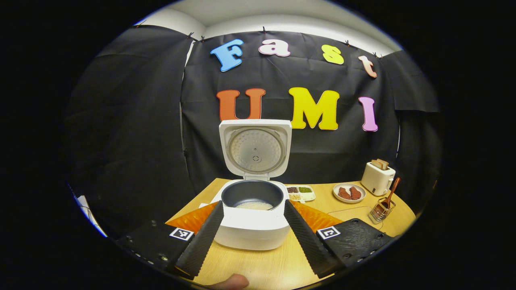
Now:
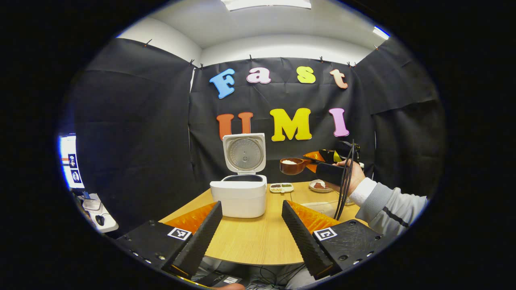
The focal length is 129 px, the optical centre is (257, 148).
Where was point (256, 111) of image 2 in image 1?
[270, 88]
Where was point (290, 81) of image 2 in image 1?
[314, 58]
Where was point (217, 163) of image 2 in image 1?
[216, 153]
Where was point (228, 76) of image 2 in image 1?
[234, 47]
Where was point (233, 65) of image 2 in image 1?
[241, 36]
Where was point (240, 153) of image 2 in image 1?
[248, 149]
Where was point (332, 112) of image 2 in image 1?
[362, 101]
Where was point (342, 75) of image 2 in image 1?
[371, 63]
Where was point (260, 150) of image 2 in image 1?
[281, 147]
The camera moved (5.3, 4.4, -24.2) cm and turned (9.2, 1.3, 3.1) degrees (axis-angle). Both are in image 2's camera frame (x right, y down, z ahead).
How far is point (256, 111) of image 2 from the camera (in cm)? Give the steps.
Same point in image 1: (270, 88)
Lens distortion: too large to triangulate
Depth by eye ~ 100.2 cm
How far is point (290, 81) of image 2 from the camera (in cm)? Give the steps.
Same point in image 1: (314, 58)
Lens distortion: too large to triangulate
Depth by eye ~ 96.3 cm
